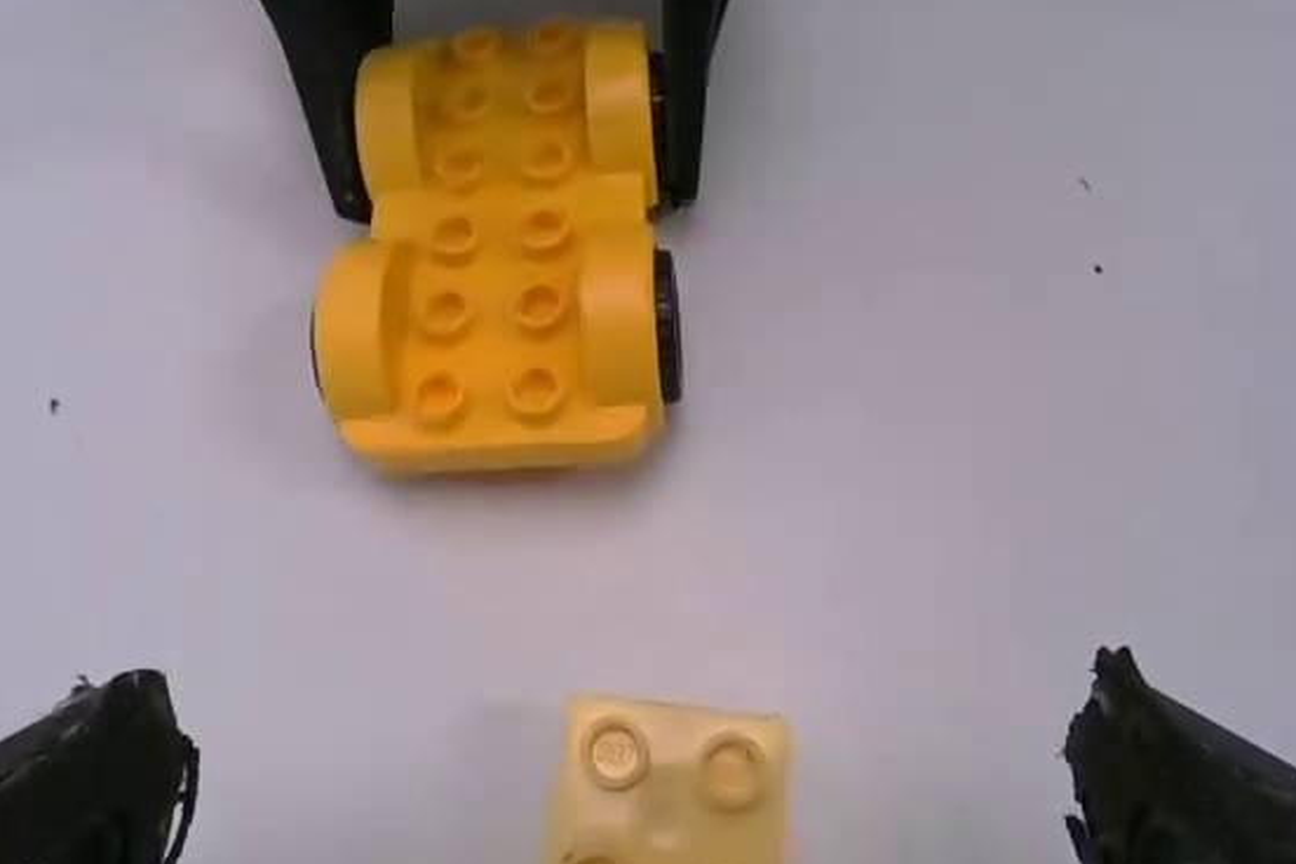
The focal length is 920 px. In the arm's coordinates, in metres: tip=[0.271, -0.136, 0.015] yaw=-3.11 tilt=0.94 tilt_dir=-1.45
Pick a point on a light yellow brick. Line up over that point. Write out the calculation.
Light yellow brick: pixel (667, 822)
Going straight down, the gripper lands at: (654, 763)
Gap right in the picture ≈ 0.002 m
Gap up in the picture ≈ -0.008 m
Picture right, in the arm's axes = (cos(yaw), sin(yaw)) = (cos(-3.11), sin(-3.11)) = (-1.000, -0.032)
Picture up, in the arm's axes = (-sin(yaw), cos(yaw)) = (0.032, -1.000)
Move = gap right × picture right + gap up × picture up = 0.002 × (-1.000, -0.032) + (-0.008) × (0.032, -1.000) = (-0.002, 0.008) m
Target = tip + move = (0.271, -0.136) + (-0.002, 0.008) = (0.269, -0.128) m
Distance to move = √((-0.002)² + 0.008²) = 0.008 m
Already lined up (within 0.02 m)? 0.008 < 0.02, so yes
